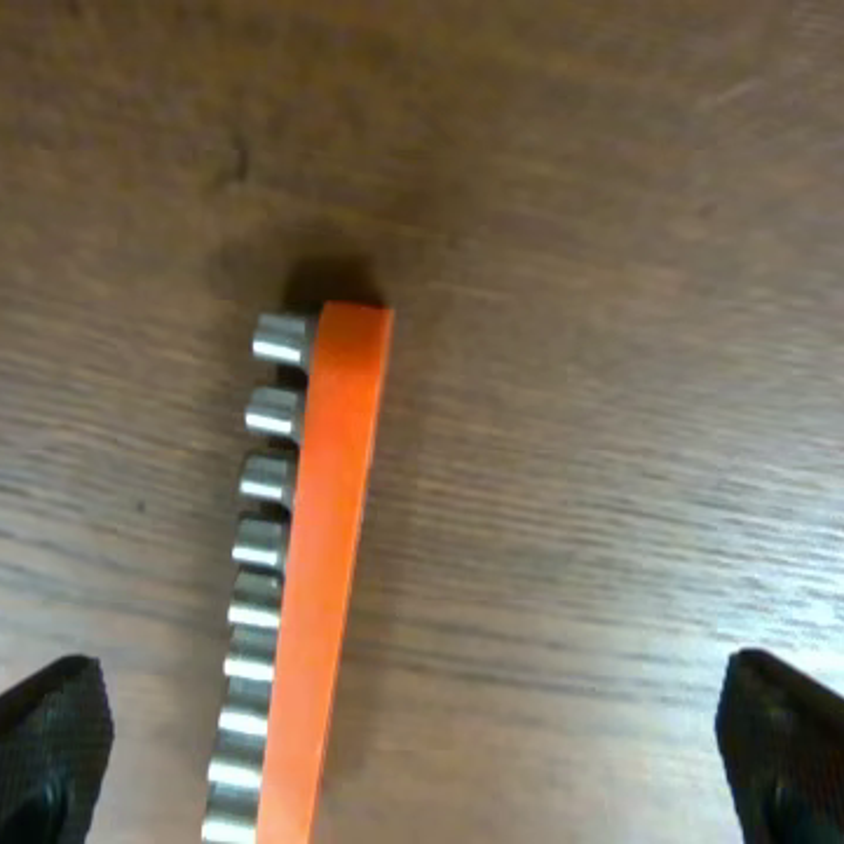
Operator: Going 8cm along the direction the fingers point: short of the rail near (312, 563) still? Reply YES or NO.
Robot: NO
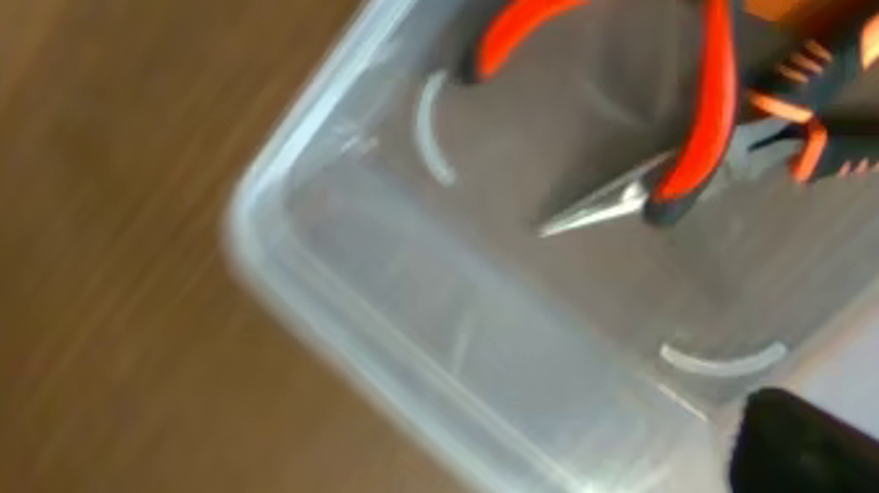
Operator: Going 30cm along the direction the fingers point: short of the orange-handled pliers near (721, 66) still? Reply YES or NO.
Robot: NO
